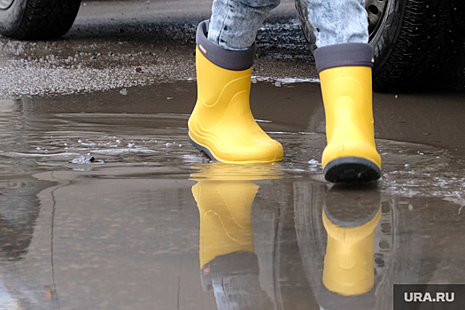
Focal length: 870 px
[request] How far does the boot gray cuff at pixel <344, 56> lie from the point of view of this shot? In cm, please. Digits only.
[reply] 127.1
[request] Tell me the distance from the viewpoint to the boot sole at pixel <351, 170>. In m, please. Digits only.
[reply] 1.204
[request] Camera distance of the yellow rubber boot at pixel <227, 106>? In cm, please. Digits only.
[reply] 147.3
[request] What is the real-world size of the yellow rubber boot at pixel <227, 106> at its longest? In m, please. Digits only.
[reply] 0.243
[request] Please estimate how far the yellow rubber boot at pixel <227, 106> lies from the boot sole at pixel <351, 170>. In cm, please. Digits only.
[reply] 33.6
